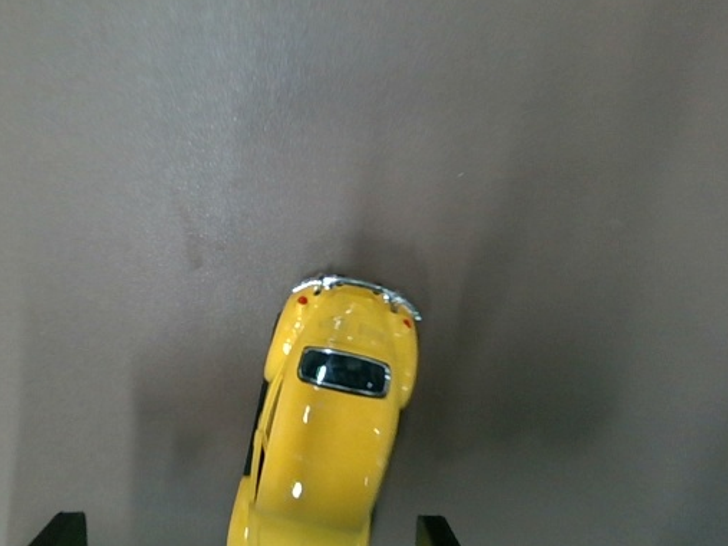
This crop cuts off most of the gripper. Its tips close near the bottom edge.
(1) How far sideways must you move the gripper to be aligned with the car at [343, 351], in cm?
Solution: 2.5 cm to the right
